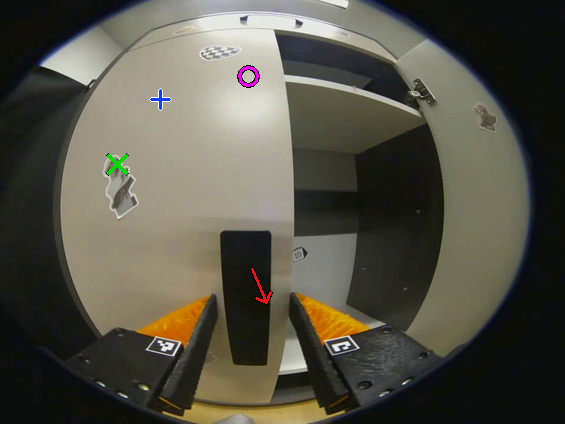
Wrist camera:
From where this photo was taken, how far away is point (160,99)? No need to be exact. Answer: 124 mm
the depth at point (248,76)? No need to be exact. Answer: 143 mm
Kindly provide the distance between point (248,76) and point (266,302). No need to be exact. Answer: 243 mm
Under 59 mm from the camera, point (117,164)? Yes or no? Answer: No
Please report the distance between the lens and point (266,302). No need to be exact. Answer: 137 mm
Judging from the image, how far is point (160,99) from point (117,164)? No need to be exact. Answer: 85 mm
